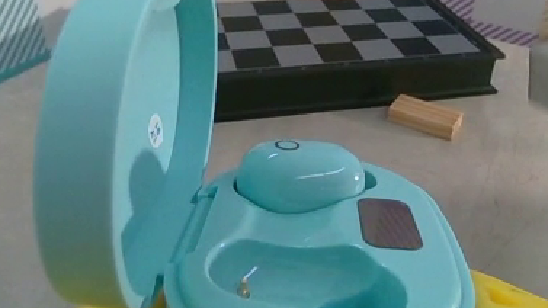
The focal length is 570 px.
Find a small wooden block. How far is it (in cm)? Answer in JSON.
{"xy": [426, 116], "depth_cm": 50.1}
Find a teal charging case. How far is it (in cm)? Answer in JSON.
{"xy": [310, 273], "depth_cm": 7.5}
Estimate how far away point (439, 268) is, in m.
0.072
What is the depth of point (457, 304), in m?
0.066
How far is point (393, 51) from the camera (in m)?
0.550
